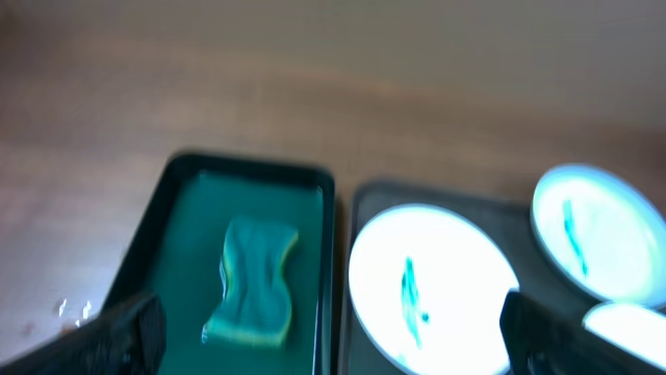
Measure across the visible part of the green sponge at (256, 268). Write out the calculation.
Physical size: about 11.4 cm
Endpoints: (243, 342), (265, 220)
Size in pixels = sqrt((265 - 243)^2 + (342 - 220)^2) = 124 px
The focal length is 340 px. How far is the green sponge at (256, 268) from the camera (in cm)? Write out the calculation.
Distance = focal length * physical size / size in pixels = 340 * 11.4 / 124 = 31.3 cm
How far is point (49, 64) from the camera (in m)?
0.494
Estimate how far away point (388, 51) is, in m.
0.563
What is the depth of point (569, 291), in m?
0.389
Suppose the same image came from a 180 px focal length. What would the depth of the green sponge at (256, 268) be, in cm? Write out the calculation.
Distance = focal length * physical size / size in pixels = 180 * 11.4 / 124 = 16.5 cm
